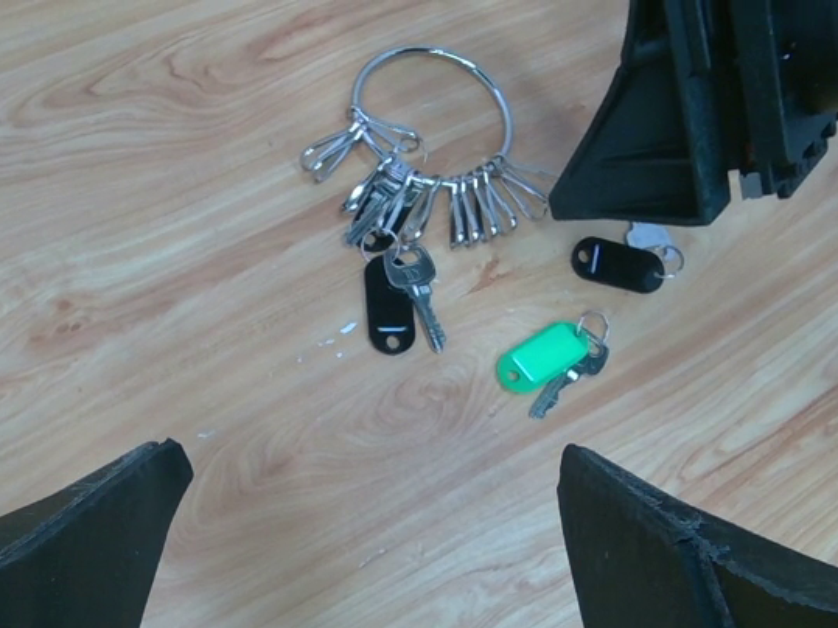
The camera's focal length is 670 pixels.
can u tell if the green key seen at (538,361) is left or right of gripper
I'm going with right.
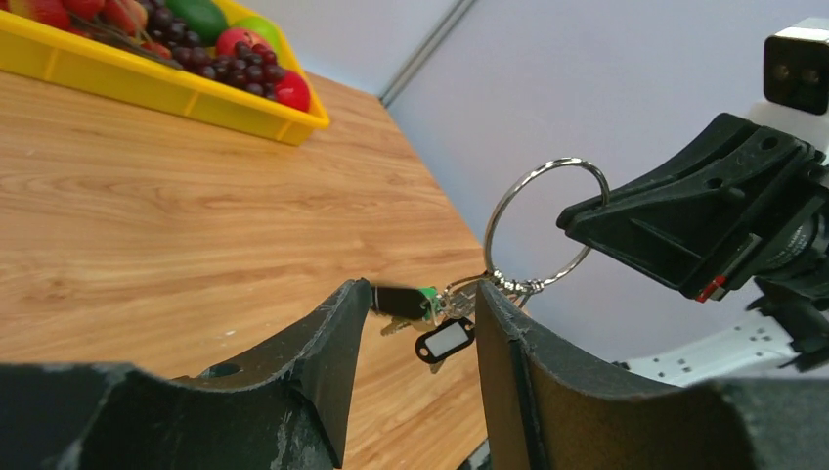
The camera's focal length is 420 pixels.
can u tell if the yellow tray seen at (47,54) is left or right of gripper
I'm going with left.
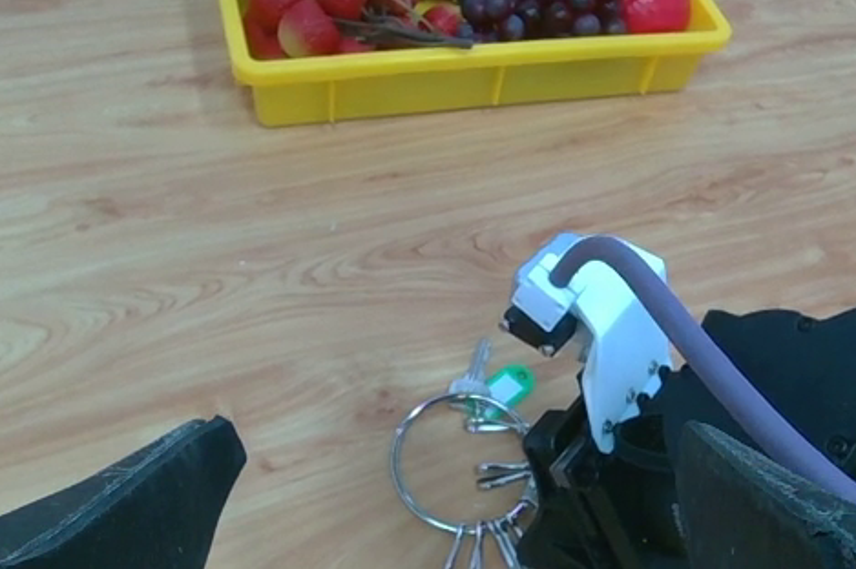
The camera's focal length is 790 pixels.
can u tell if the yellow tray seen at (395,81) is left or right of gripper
I'm going with left.
